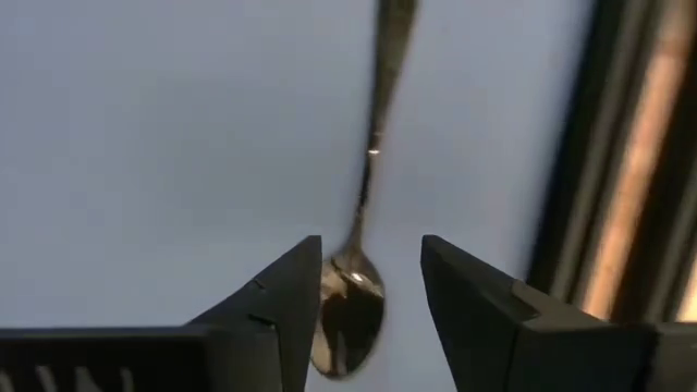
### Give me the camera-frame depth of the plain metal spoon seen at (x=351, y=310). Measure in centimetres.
17.1 cm

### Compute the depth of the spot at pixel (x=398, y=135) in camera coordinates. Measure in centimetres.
16.1 cm

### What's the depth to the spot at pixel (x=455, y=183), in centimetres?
16.8 cm

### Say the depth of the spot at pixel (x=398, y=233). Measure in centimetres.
16.9 cm

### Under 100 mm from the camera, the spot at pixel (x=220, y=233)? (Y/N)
N

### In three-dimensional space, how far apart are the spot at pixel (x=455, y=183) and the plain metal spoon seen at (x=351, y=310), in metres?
0.079 m

